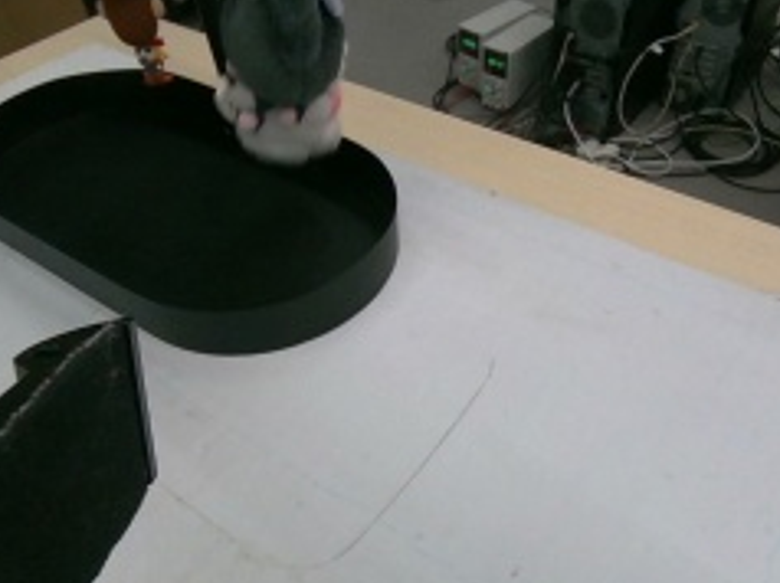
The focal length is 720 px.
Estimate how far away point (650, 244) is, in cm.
40.8
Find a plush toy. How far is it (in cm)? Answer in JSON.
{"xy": [280, 4], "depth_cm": 32.1}
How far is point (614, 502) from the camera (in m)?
0.275
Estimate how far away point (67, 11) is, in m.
1.760
